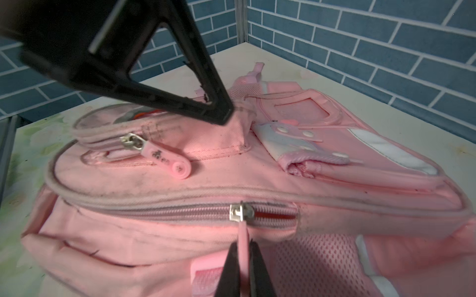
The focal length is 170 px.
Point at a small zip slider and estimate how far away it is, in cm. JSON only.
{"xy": [176, 164], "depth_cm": 10.8}
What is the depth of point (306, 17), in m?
0.463
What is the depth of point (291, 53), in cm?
55.6
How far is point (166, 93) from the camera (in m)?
0.075
